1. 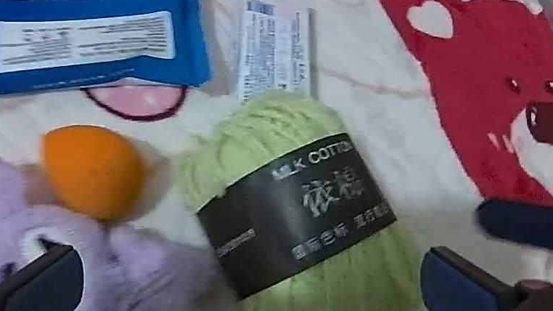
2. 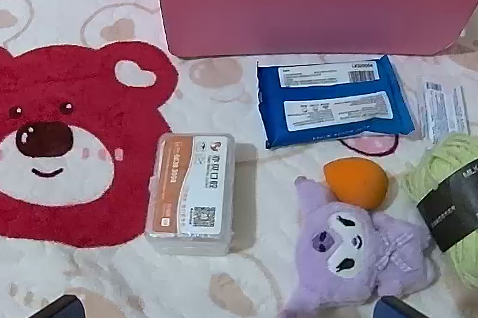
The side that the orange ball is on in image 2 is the right.
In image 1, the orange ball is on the left.
